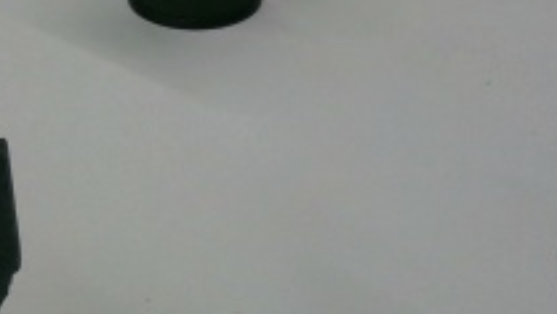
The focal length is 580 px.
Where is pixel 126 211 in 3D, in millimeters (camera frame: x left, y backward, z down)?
(59, -223, 21)

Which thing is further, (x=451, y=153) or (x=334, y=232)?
(x=451, y=153)

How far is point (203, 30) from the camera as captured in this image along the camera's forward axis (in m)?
0.33

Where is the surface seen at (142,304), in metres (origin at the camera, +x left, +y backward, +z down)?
(0.046, -0.195, 0.050)

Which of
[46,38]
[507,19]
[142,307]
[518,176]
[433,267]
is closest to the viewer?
[142,307]

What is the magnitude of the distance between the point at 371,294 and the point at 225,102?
0.390 feet

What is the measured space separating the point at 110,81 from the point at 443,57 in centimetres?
18.1

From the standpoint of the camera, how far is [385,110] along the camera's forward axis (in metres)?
0.28

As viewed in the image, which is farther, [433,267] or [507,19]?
[507,19]

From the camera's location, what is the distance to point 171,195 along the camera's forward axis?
0.760 feet

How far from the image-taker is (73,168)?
237 millimetres

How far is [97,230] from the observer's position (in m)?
0.22

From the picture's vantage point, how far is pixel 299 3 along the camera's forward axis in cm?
35.8

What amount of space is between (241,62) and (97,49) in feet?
0.26

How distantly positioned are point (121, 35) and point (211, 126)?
0.307 feet

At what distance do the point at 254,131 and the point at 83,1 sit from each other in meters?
0.16

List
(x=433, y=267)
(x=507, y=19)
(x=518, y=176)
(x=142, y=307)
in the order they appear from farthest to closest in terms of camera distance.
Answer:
(x=507, y=19), (x=518, y=176), (x=433, y=267), (x=142, y=307)

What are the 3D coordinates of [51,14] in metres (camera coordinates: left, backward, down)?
(0.134, -0.328, -0.084)

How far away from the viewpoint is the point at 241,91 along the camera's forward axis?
0.29m

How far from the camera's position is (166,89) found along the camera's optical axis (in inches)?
11.17

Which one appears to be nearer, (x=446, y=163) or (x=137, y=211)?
(x=137, y=211)

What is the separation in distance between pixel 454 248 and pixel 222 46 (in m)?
0.16

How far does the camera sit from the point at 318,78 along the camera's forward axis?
0.985 feet
